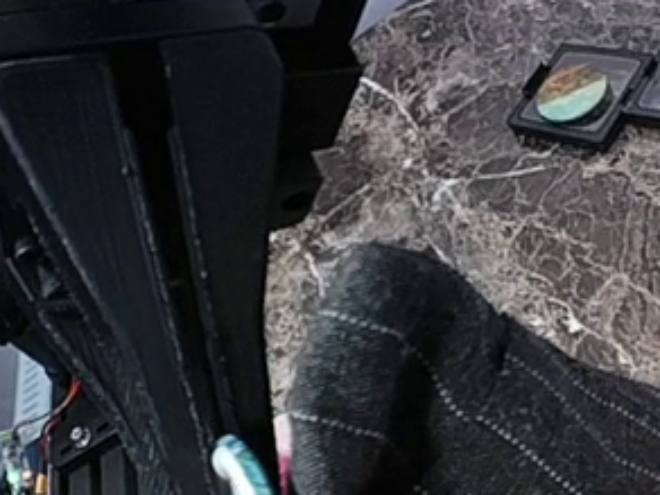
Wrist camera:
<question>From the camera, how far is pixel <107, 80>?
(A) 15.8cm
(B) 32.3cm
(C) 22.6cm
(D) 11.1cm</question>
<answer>D</answer>
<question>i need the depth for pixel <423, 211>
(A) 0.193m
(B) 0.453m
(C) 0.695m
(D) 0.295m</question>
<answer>B</answer>
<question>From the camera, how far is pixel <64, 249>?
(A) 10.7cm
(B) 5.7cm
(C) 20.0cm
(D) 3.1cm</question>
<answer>A</answer>
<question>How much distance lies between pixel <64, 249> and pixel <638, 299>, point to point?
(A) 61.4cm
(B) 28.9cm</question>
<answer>B</answer>
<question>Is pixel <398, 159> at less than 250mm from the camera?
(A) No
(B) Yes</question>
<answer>A</answer>
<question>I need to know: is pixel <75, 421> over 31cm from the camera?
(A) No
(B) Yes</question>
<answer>B</answer>
